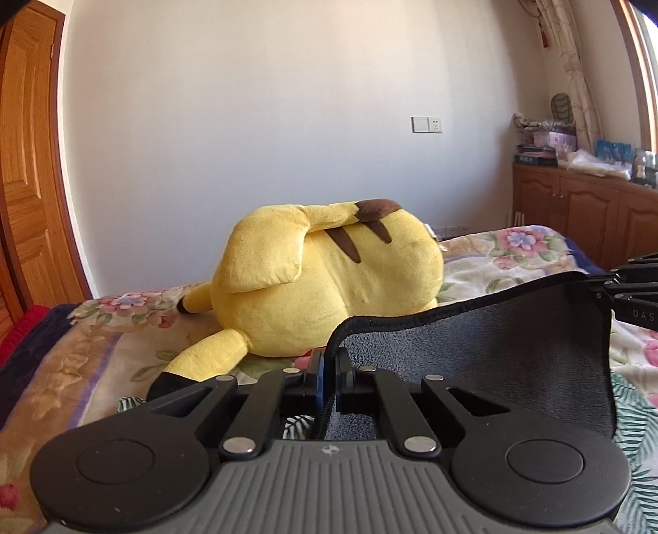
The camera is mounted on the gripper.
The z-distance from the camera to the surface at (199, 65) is 40 inches.
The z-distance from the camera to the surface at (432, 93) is 49 inches.
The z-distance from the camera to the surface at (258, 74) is 43 inches.
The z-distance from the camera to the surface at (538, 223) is 54 inches.
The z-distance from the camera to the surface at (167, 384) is 13 inches.
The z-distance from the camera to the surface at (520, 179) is 56 inches.
